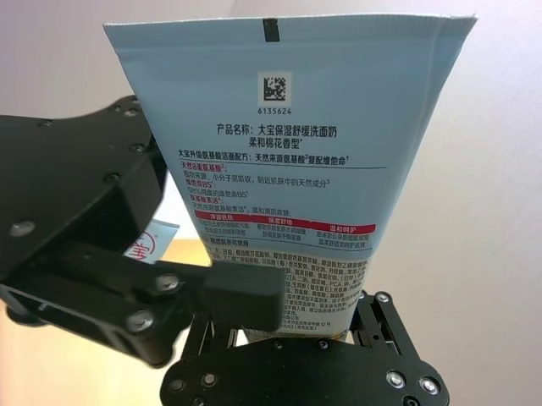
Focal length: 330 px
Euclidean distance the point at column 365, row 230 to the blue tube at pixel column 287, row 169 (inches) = 1
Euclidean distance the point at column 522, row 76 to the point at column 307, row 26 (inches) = 13
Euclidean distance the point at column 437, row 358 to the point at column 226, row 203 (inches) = 14
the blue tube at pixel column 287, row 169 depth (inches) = 3
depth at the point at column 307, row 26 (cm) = 6
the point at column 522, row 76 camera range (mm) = 302
